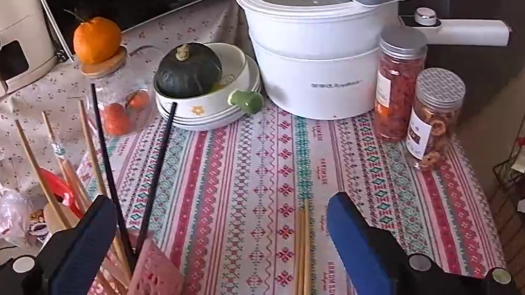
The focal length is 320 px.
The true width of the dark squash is 3.8 inches.
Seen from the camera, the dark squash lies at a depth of 17.8 inches.
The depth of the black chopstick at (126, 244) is 10.4 inches.
